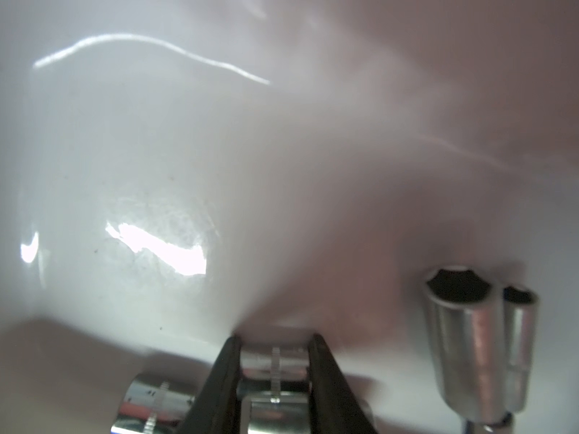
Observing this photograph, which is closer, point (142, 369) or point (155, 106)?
point (155, 106)

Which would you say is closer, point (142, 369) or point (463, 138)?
point (463, 138)

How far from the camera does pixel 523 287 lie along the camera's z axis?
3.41 inches

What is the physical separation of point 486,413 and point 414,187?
75 mm

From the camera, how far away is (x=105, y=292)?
0.08 m

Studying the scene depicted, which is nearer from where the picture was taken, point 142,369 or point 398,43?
point 398,43

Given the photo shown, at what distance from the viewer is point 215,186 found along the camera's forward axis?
0.07 m

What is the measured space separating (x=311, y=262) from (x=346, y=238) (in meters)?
0.01

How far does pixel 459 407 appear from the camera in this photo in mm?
90

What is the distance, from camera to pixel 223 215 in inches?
3.00

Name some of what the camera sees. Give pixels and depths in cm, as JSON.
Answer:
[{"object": "chrome socket", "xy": [274, 362], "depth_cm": 8.7}]

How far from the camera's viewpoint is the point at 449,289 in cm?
8.2

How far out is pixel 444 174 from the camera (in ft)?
0.25

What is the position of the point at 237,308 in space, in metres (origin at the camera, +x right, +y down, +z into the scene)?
(-0.020, 0.031, 0.089)

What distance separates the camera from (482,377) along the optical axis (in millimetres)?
82

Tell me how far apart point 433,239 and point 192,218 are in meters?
0.08

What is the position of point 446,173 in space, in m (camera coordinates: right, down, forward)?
(0.046, -0.012, 0.076)

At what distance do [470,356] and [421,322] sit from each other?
1.6 centimetres
